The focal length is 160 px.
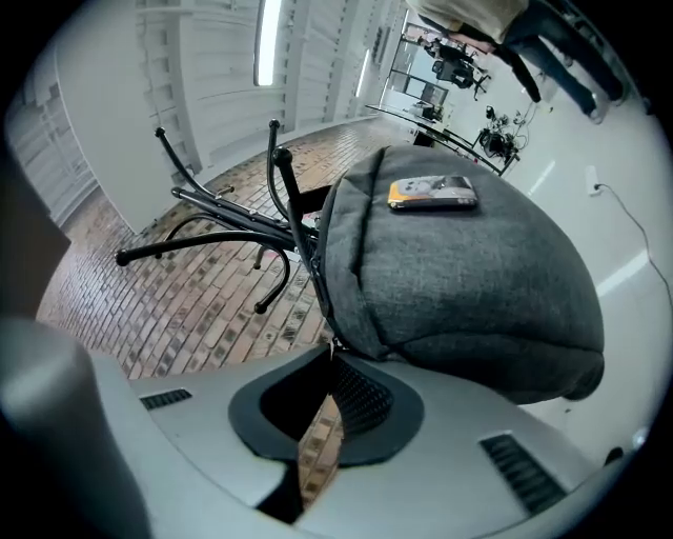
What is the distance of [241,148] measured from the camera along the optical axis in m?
1.244

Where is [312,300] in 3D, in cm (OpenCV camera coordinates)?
(-8.4, 12.2, 60.4)

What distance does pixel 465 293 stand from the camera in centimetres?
6.2

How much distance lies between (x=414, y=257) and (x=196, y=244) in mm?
244

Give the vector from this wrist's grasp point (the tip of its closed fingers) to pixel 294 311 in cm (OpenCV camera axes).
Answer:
(-14.0, 10.4, 46.4)

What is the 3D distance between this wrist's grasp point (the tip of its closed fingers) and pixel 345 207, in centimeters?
10.1

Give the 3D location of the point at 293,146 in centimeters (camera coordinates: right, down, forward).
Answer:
(-41.0, -123.8, 134.7)

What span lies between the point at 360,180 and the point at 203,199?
1.009 feet

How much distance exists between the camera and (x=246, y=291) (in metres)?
0.570

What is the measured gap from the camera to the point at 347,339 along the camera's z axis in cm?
9.9

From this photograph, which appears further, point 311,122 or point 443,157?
point 311,122

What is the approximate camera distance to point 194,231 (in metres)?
0.659

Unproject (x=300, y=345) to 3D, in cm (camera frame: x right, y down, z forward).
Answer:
(-11.8, 26.5, 51.0)

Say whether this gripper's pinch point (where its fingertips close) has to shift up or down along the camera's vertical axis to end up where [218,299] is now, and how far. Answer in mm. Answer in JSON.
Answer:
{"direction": "down", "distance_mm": 65}

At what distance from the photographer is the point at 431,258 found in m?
0.079

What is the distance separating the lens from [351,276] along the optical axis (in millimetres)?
85

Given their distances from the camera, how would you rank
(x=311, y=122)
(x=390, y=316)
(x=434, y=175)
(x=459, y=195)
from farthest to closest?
(x=311, y=122) > (x=434, y=175) > (x=459, y=195) > (x=390, y=316)

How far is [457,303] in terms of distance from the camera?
6.3cm

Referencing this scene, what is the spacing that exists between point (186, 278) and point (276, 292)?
2.026 feet

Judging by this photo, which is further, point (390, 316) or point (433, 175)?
point (433, 175)

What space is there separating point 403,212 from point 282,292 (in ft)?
1.848

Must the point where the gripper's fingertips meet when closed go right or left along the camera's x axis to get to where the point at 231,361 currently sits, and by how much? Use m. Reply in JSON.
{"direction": "left", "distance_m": 0.338}

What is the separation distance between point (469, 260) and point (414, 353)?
5.7 cm

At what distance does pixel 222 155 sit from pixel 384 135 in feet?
8.791

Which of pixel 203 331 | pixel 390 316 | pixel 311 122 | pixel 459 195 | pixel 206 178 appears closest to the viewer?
pixel 390 316

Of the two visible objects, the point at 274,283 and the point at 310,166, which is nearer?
the point at 274,283

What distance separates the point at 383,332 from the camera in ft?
0.247
